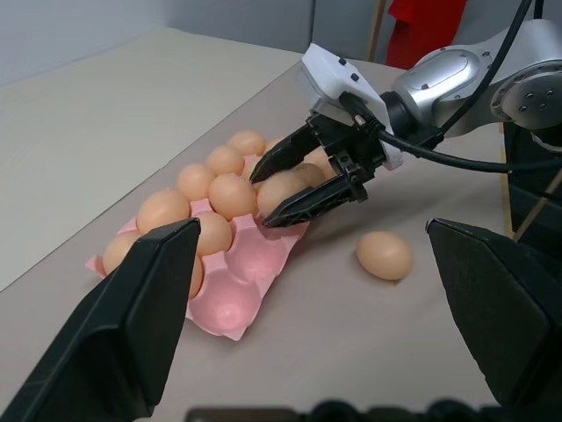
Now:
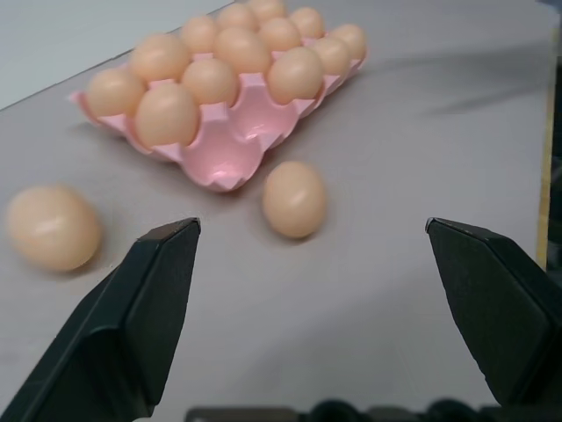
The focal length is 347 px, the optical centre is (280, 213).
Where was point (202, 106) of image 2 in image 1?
[204, 258]
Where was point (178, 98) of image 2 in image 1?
hidden
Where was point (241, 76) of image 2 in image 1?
[234, 220]
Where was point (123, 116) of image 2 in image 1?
hidden
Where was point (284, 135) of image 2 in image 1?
[278, 273]
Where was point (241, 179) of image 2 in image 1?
[246, 323]
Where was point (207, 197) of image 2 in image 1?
[217, 341]
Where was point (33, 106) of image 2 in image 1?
[52, 265]
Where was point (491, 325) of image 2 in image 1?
on the gripper
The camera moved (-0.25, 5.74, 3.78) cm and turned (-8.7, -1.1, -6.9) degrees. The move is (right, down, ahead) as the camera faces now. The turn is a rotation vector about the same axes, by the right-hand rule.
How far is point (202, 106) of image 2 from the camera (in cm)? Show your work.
Match in image 1: (204, 258)
Lens distortion: small
Without the rotation = (204, 258) rotated by (8.7, 1.1, 6.9) degrees = (210, 196)
Shift in y = 196 - 106 = 90 px
Pixels from centre = 196 - 213 = -17 px
Depth = (focal length * move down - pixels from centre * move ahead) / shift = (347 * 5.74 - (-17) * 3.78) / 90 = (1991.78 - (-64.26)) / 90 = 2056.04 / 90 = 22.8 cm
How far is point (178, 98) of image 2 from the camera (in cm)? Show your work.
Match in image 1: hidden, so can't triangulate
Depth by eye: about 21.5 cm
